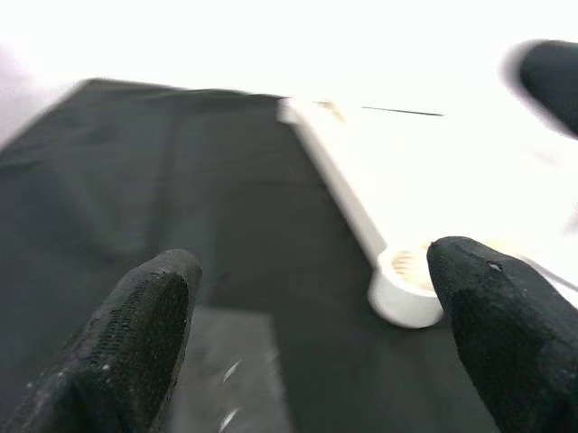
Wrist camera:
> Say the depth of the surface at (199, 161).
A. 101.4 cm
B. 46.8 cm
B
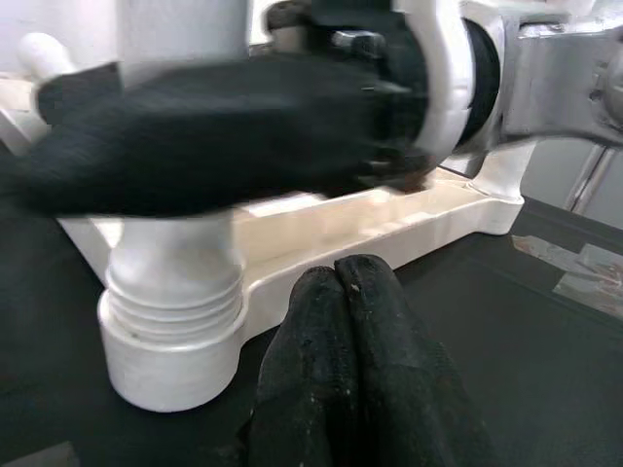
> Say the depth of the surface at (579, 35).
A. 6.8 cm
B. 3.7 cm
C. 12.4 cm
C
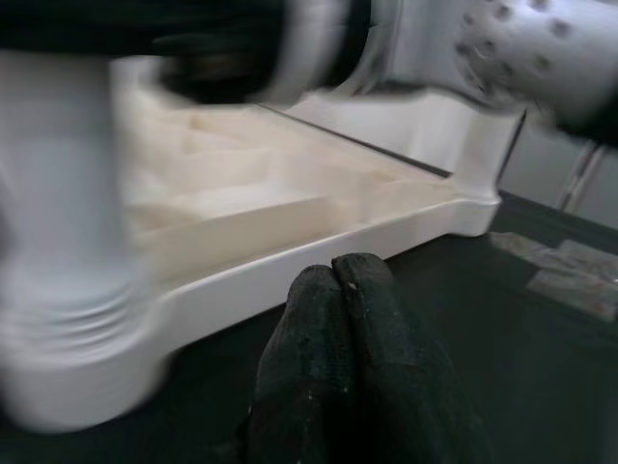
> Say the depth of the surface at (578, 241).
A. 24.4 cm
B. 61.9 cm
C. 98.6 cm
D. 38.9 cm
D
